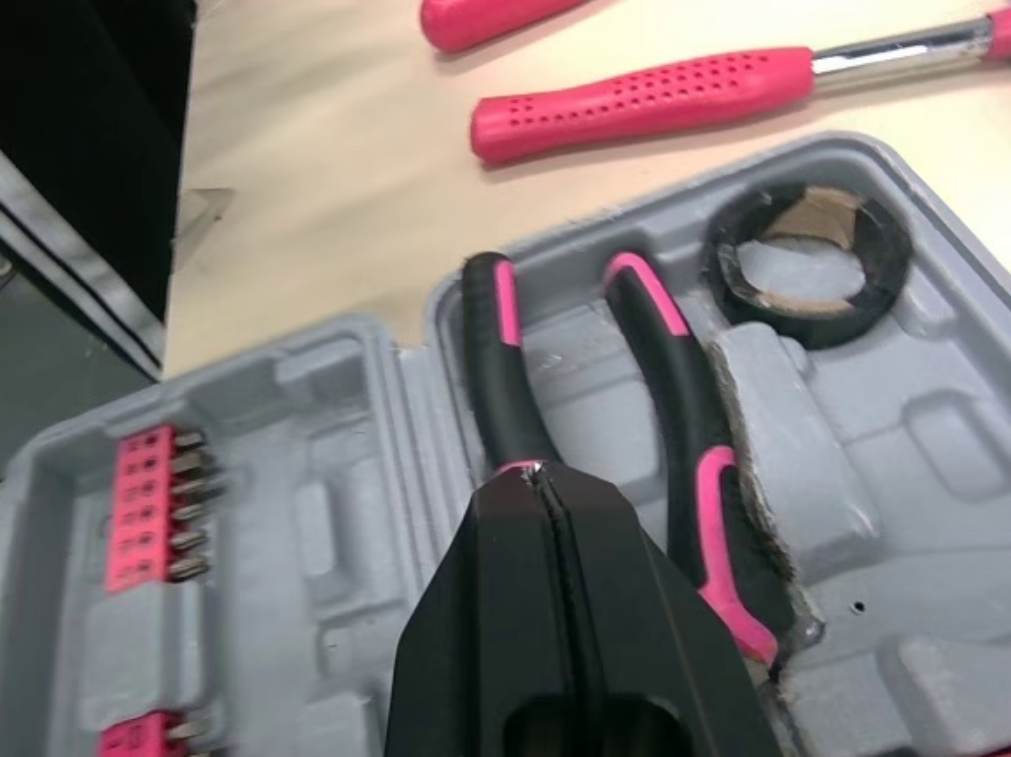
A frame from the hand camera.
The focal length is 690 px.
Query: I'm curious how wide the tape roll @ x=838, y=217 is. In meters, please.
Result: 0.044 meters
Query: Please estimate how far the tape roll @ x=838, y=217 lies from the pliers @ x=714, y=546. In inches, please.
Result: 3.9 inches
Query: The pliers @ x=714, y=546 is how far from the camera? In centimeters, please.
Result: 12.8 centimeters
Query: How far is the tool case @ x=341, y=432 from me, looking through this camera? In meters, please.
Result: 0.187 meters
